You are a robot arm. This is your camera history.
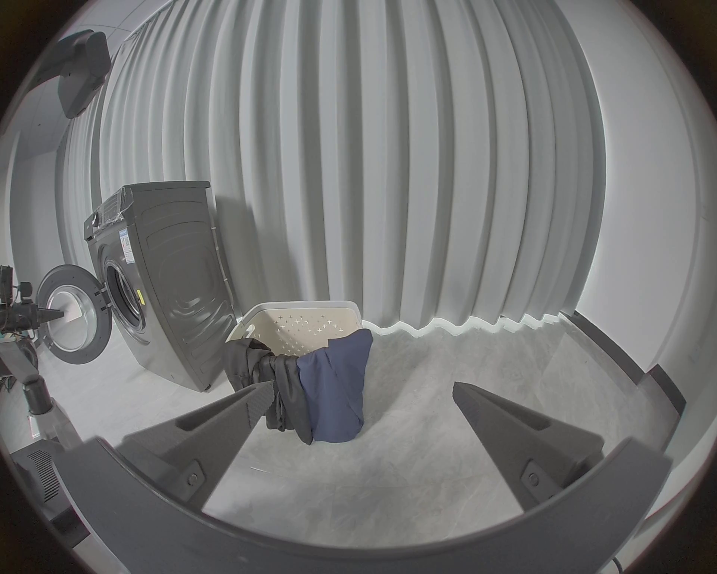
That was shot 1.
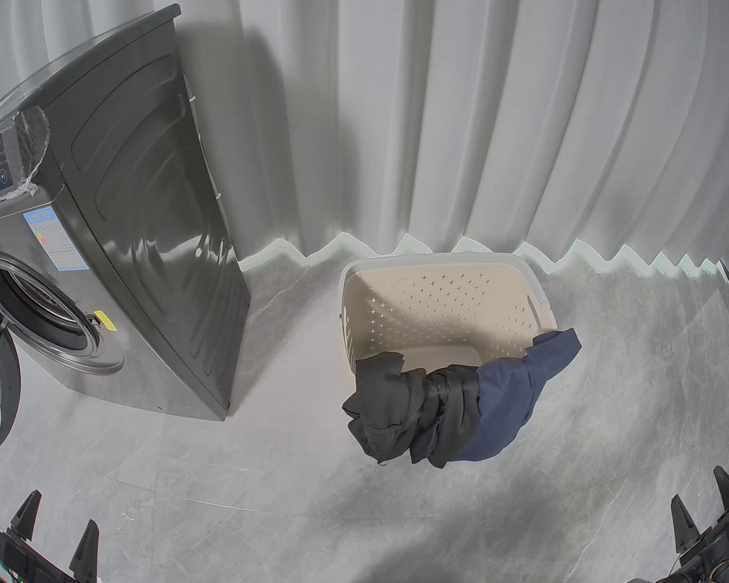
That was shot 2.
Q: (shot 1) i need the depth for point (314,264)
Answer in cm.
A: ~94.1 centimetres
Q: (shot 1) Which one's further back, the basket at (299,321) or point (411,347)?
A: Point (411,347)
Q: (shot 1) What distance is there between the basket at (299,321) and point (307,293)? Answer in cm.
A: ~32.5 centimetres
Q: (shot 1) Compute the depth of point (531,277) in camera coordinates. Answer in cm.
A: ~87.5 centimetres
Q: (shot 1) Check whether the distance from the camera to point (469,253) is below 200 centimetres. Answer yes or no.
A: Yes
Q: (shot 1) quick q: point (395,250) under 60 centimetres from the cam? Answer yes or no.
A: No
